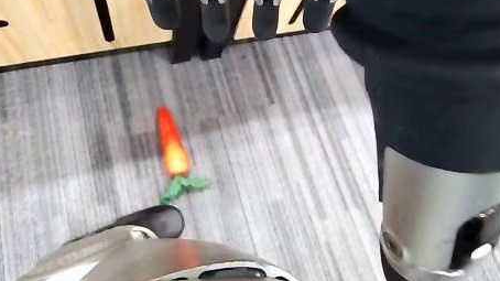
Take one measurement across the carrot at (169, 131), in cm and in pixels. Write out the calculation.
Actual size ≈ 14.1 cm
Edges: (165, 108), (179, 175)
Size in the image = √((179 - 165)² + (175 - 108)²) = 68 px
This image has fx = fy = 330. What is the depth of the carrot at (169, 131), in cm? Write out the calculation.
Distance from the camera = focal length × actual size / size in the image = 330 × 14.1 / 68 = 68.4 cm
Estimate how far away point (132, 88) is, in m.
0.68
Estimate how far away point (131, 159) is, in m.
0.63
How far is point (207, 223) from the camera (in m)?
0.62
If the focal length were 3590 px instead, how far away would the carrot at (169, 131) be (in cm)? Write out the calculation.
Distance from the camera = focal length × actual size / size in the image = 3590 × 14.1 / 68 = 744.4 cm
